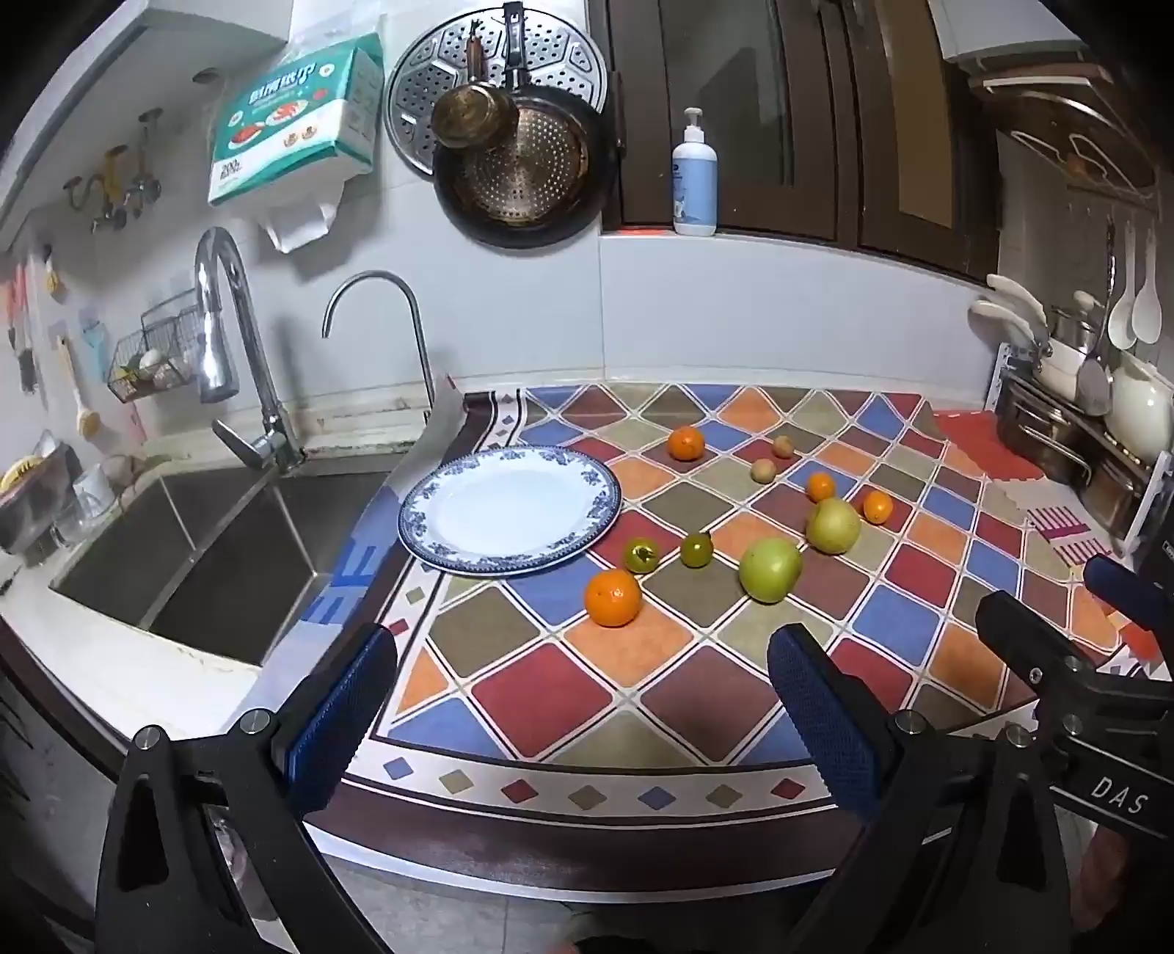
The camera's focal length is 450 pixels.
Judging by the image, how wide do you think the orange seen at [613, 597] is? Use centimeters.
~4.0 cm
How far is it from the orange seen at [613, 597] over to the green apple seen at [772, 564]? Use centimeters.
~11.8 cm
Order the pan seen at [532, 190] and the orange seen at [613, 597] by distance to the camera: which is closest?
the orange
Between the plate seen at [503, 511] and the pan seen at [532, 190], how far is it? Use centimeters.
~37.9 cm
